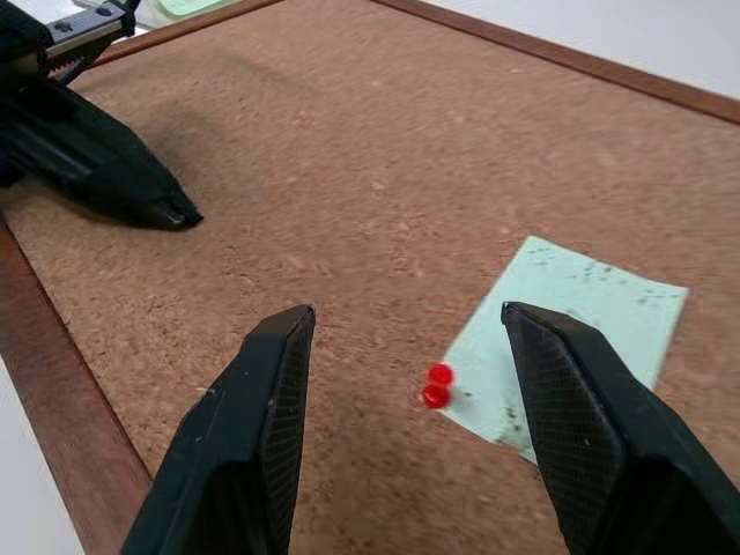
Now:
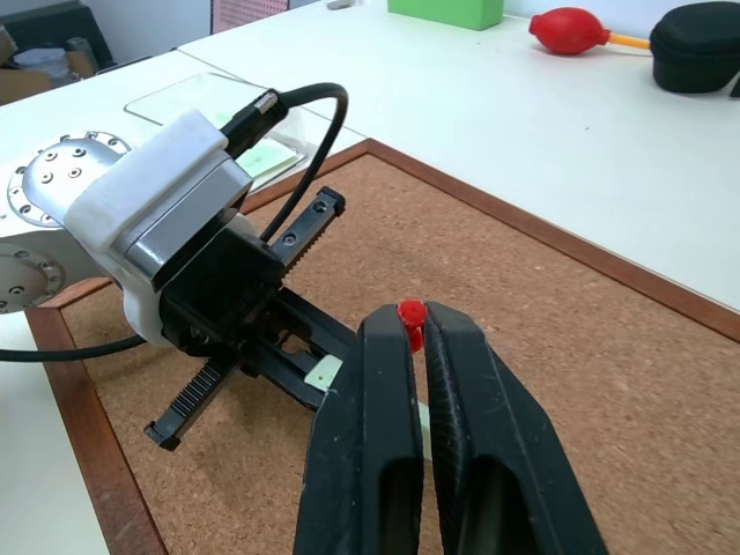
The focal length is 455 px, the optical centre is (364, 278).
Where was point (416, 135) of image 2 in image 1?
out of view
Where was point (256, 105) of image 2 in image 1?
out of view
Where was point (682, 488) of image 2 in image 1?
[677, 241]
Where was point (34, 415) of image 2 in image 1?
out of view
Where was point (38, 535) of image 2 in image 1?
out of view
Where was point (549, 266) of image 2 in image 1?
[528, 69]
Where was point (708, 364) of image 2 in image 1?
[703, 142]
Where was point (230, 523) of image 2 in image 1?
[144, 294]
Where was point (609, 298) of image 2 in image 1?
[594, 93]
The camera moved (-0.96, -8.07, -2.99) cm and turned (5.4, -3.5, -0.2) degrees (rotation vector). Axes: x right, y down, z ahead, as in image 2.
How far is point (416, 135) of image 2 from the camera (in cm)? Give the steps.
Match in image 1: out of view, so can't triangulate
Estimated depth ≈ 42.1 cm
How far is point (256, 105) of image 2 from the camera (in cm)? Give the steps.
Match in image 1: out of view, so can't triangulate
Estimated depth ≈ 15.1 cm
